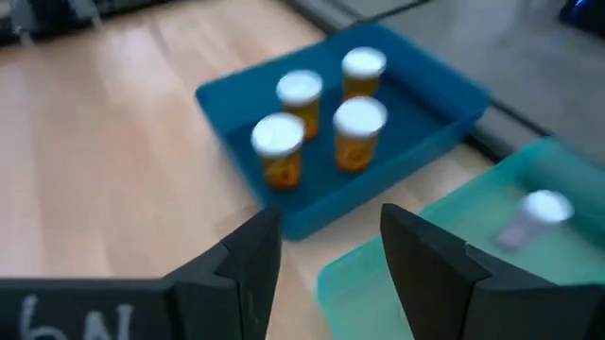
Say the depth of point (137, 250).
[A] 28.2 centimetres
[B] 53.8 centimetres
A
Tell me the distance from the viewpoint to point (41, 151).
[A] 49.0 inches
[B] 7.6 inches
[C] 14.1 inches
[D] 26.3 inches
C
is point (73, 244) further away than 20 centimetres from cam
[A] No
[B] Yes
B
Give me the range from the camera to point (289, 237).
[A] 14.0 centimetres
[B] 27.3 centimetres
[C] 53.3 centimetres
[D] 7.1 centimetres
B
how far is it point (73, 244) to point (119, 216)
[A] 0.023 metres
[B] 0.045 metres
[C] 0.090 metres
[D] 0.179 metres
B
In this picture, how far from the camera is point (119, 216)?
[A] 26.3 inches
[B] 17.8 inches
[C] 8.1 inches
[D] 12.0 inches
D
